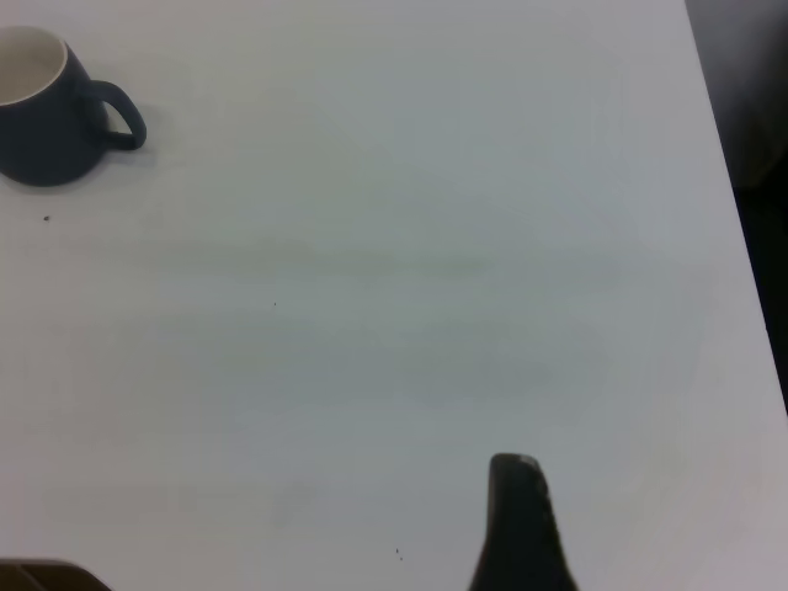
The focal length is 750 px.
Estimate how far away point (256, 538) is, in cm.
44.7
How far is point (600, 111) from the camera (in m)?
0.598
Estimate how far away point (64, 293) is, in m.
0.522
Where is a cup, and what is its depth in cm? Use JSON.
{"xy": [43, 111], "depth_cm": 50.7}
